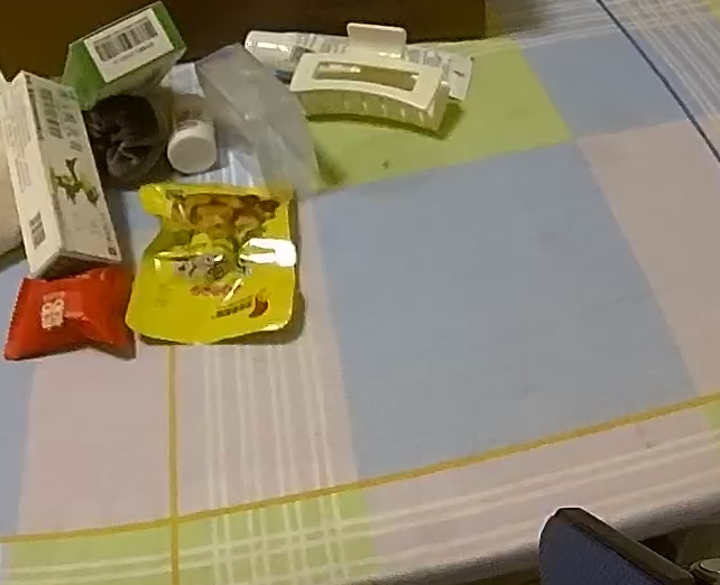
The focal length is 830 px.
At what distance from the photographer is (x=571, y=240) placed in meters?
0.402

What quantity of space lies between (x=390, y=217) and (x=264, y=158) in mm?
72

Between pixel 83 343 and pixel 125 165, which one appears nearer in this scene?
pixel 83 343

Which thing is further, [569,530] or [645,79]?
[645,79]

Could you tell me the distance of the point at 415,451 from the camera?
0.337 m

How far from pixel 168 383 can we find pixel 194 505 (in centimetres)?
6.5

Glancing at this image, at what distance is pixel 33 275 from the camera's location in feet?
1.268

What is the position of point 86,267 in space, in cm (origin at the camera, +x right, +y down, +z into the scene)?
(-13.4, -1.3, 39.9)

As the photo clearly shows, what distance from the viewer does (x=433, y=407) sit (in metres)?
0.349

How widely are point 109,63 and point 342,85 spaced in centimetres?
13.0

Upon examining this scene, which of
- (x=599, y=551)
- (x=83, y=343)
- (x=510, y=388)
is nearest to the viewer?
(x=599, y=551)

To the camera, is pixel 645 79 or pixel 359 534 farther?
pixel 645 79

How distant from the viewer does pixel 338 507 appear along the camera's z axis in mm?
324

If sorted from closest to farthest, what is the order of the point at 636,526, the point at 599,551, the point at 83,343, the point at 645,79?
the point at 599,551
the point at 636,526
the point at 83,343
the point at 645,79

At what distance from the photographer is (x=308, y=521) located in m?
0.321

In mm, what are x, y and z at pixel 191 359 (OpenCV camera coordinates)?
(-77, 31, 380)

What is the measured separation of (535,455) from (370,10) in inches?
12.24

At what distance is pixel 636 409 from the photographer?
336 mm

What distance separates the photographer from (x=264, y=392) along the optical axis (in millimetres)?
364

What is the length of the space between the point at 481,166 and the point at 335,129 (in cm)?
9.0

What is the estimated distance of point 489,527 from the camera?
31.1 centimetres

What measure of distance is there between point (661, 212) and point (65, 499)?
0.315m

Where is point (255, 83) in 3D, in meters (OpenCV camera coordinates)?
(-0.053, -0.108, 0.424)
